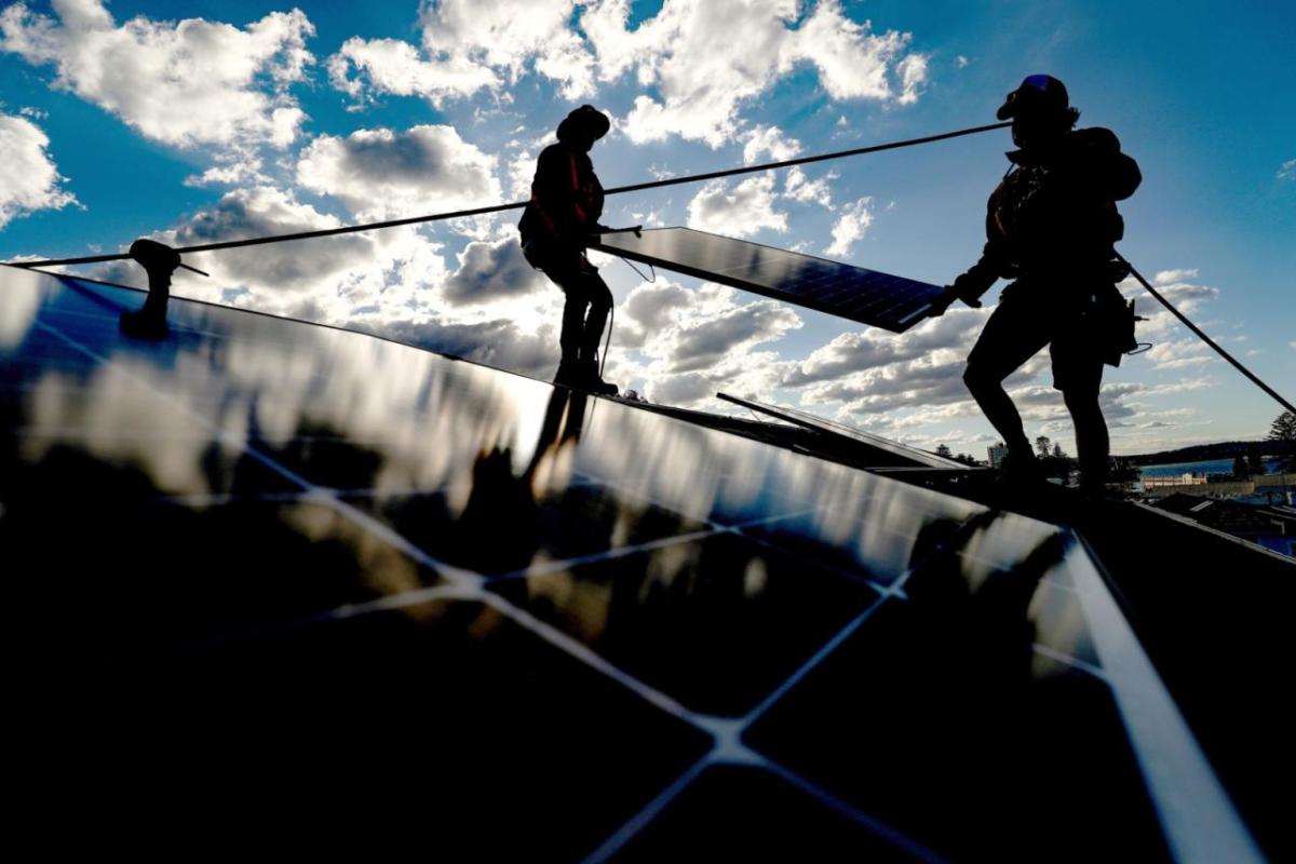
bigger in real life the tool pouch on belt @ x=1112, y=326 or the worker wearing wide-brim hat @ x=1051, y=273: the worker wearing wide-brim hat
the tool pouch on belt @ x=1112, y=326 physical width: 0.21 m
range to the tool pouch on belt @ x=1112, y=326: 2.89 m
